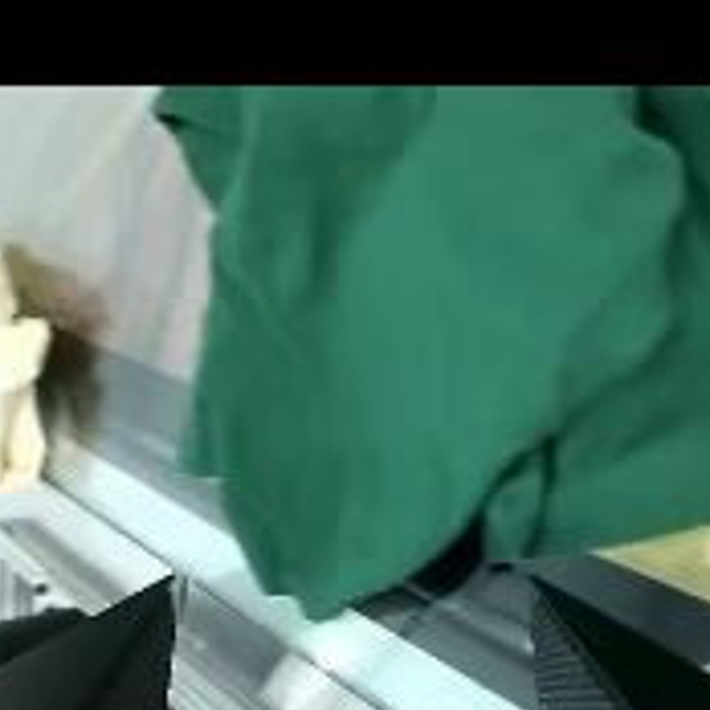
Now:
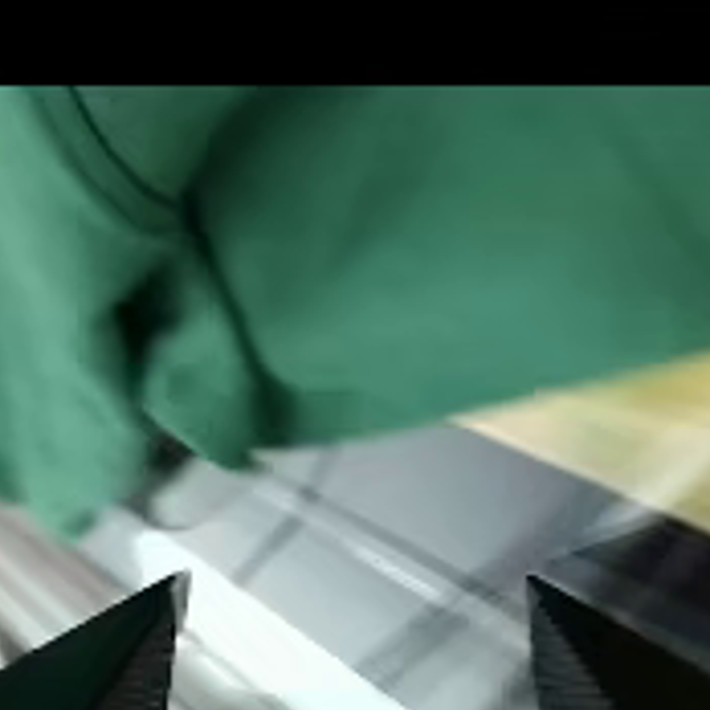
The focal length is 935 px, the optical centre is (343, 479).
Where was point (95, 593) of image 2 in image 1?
[274, 691]
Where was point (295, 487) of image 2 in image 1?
[494, 610]
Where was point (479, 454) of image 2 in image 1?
[639, 590]
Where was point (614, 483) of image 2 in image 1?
out of view
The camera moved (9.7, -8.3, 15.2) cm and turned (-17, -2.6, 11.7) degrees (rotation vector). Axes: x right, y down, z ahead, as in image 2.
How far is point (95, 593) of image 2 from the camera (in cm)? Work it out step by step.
Same point in image 1: (274, 691)
Lens distortion: small
With the camera's turn undone = (274, 691) rotated by (17, 2.6, -11.7) degrees = (333, 417)
Parallax in x = 333 - 95 = 238 px
Pixels from centre = 333 - 343 = -10 px
Depth = (focal length * move right - pixels from centre * move ahead) / parallax = (935 * 9.7 - (-10) * 15.2) / 238 = (9069.5 - (-152)) / 238 = 9221.5 / 238 = 38.7 cm
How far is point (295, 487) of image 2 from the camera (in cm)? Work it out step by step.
Same point in image 1: (494, 610)
Lens distortion: small
With the camera's turn undone = (494, 610) rotated by (17, 2.6, -11.7) degrees = (534, 294)
Parallax in x = 534 - 295 = 239 px
Pixels from centre = 534 - 343 = 191 px
Depth = (focal length * move right - pixels from centre * move ahead) / parallax = (935 * 9.7 - 191 * 15.2) / 239 = (9069.5 - 2903.2) / 239 = 6166.3 / 239 = 25.8 cm
